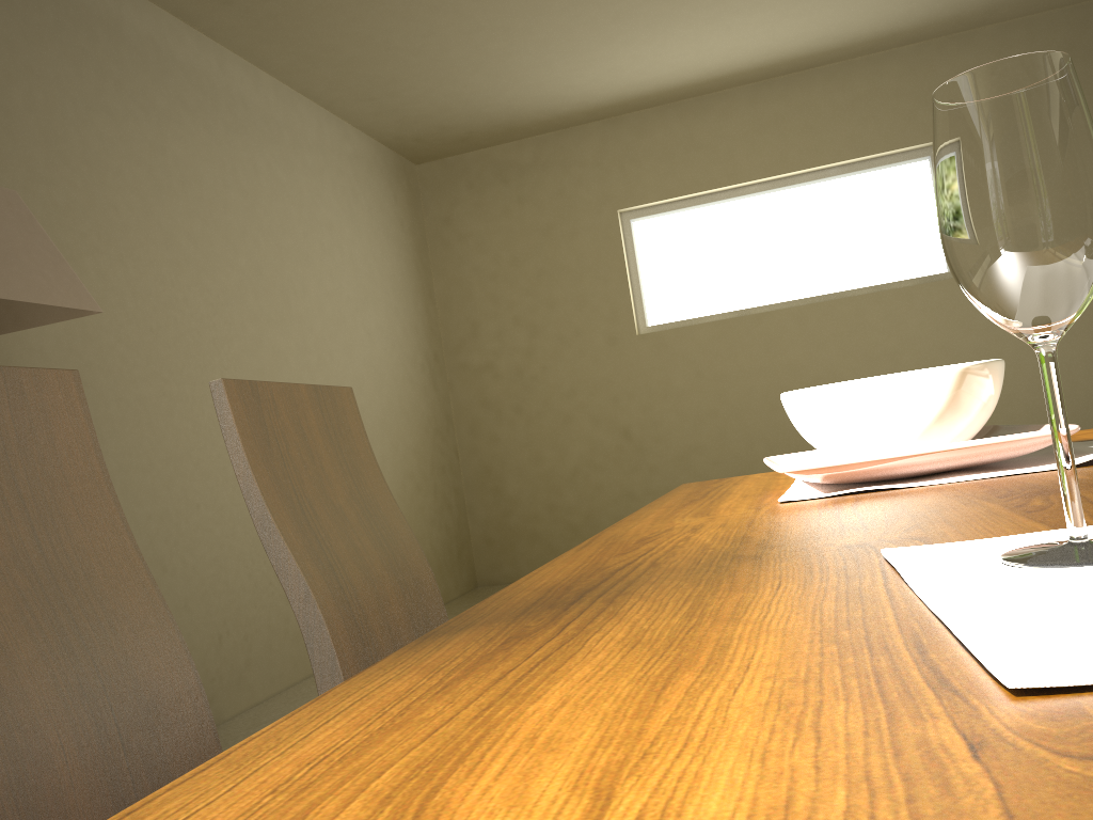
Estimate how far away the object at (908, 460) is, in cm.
103.7
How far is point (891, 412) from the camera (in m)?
0.988
